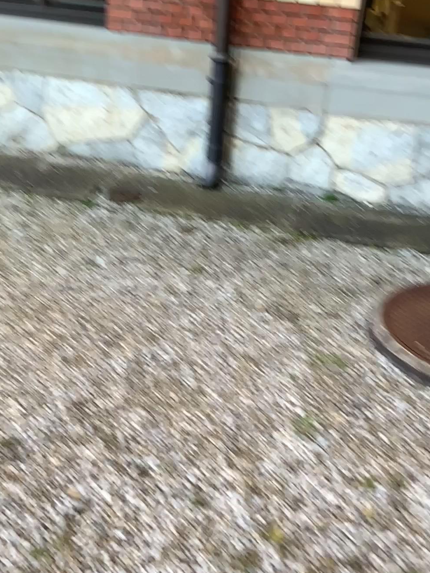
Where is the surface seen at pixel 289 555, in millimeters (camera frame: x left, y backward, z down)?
(-197, -1842, 704)

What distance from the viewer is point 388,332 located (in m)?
2.82

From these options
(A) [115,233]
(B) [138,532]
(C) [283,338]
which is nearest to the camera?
(B) [138,532]

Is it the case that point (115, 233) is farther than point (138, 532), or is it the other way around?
point (115, 233)

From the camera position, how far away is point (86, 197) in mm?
4238

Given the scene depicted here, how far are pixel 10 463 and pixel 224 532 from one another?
0.68 meters

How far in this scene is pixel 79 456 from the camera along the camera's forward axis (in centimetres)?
215

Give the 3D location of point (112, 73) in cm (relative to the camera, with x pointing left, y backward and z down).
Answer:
(66, -444, -137)

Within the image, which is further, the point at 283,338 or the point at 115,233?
the point at 115,233

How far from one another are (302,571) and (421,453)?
648mm

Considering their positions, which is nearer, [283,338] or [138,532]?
[138,532]

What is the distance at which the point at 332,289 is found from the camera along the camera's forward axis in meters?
3.28

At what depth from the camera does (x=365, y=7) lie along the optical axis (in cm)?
427

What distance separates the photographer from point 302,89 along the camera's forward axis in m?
4.20

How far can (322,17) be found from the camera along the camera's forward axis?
4.09 metres

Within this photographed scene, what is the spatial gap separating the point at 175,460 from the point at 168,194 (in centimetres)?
248

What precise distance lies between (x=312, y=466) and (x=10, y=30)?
143 inches

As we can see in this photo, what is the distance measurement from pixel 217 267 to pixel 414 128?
5.39ft

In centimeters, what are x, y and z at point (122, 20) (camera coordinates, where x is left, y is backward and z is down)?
(59, -436, -169)

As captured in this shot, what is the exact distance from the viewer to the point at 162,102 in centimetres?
443

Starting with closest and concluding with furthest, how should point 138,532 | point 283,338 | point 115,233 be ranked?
1. point 138,532
2. point 283,338
3. point 115,233

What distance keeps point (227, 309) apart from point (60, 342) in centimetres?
74

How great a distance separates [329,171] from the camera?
4.40m
